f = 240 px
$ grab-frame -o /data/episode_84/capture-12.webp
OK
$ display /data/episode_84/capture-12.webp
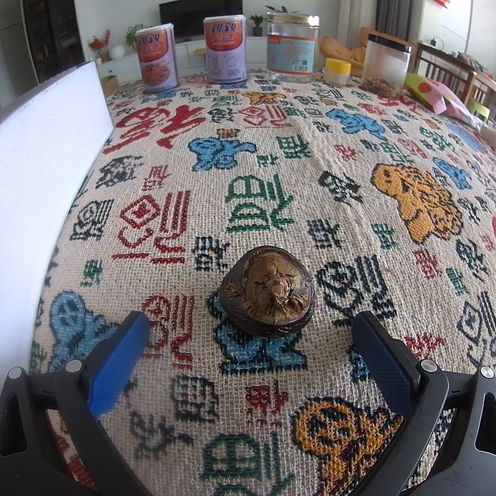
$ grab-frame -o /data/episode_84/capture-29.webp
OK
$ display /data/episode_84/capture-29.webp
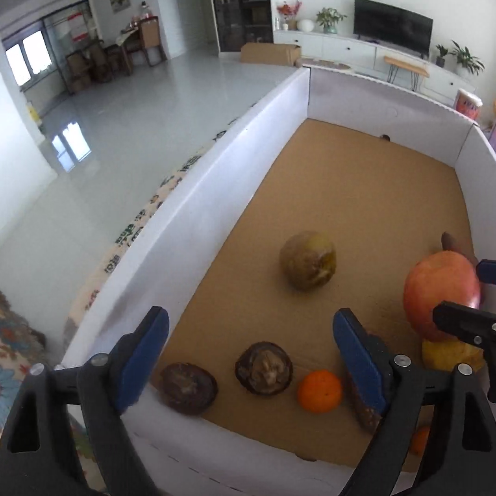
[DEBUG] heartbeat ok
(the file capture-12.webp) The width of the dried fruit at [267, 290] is 4.1 cm.
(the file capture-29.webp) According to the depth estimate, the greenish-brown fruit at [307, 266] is 18.1 cm from the camera.
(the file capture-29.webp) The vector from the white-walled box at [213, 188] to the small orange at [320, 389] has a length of 16.4 cm.
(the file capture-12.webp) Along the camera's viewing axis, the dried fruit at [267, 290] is 9.4 cm out.
